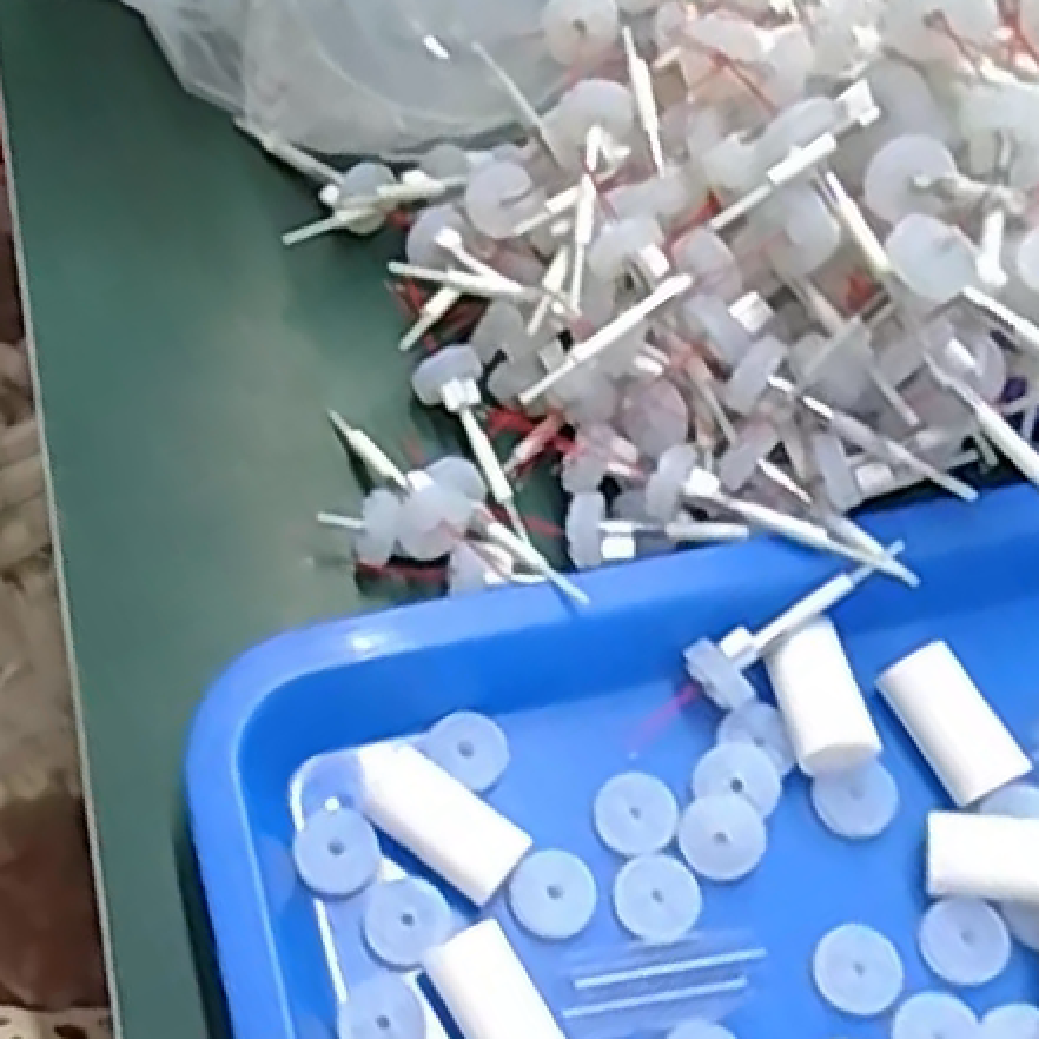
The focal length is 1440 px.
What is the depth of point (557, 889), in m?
0.355
